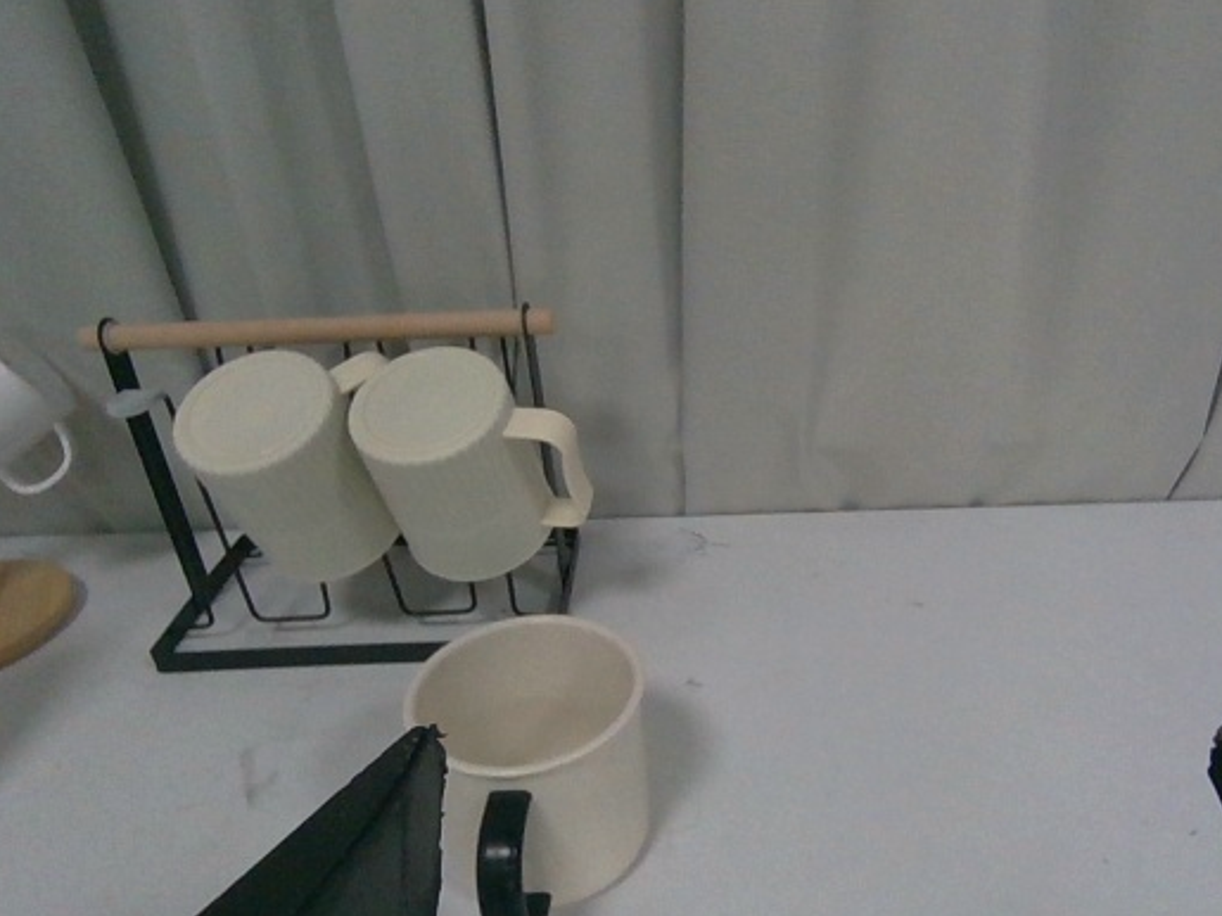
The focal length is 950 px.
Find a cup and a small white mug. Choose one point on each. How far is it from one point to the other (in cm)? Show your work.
Cup: pixel (532, 698), depth ≈ 43.6 cm
Small white mug: pixel (442, 437), depth ≈ 42.7 cm
Gap across the image ≈ 12.6 cm
Depth gap = 43.6 - 42.7 = 0.9 cm
Straight-line distance = √(gap across the image² + depth gap²) = √(12.6² + 0.9²) = 12.6 cm
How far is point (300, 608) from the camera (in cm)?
55.6
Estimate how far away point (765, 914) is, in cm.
38.3
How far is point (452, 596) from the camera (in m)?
0.557
